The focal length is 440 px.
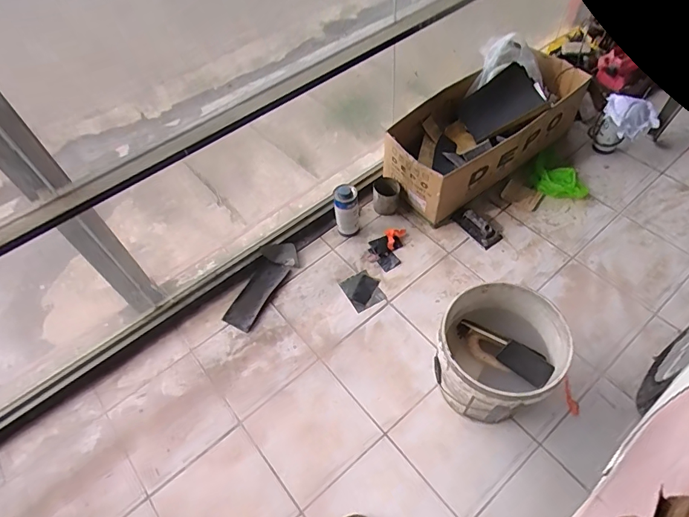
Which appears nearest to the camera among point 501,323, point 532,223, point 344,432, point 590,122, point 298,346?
point 501,323

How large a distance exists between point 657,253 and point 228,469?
1.653m

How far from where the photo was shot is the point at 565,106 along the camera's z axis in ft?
5.588

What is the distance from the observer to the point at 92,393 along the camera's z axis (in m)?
1.480

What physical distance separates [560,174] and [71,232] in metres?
1.704

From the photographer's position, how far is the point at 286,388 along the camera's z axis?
139.8 centimetres

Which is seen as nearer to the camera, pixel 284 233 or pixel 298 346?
pixel 298 346

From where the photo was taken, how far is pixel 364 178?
1.829 metres

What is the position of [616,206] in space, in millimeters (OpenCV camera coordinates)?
(1062, -204, 1719)

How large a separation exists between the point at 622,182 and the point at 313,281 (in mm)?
1303

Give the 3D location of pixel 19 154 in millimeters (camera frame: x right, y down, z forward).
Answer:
(-690, -220, 937)

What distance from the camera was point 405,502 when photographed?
1211 mm

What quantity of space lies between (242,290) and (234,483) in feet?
2.097

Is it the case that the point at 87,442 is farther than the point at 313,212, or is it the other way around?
the point at 313,212

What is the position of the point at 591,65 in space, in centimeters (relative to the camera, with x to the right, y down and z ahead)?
(113.7, -89.0, 203.1)

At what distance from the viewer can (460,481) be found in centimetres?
122.0

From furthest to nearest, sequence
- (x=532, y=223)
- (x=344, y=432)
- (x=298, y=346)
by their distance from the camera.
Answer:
1. (x=532, y=223)
2. (x=298, y=346)
3. (x=344, y=432)

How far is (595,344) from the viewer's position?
1.388 m

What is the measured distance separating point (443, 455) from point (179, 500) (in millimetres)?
776

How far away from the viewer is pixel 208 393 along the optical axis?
144.0 centimetres

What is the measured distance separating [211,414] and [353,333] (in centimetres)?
51.6

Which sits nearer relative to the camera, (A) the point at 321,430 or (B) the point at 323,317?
(A) the point at 321,430

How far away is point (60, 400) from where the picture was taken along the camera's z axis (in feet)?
4.857
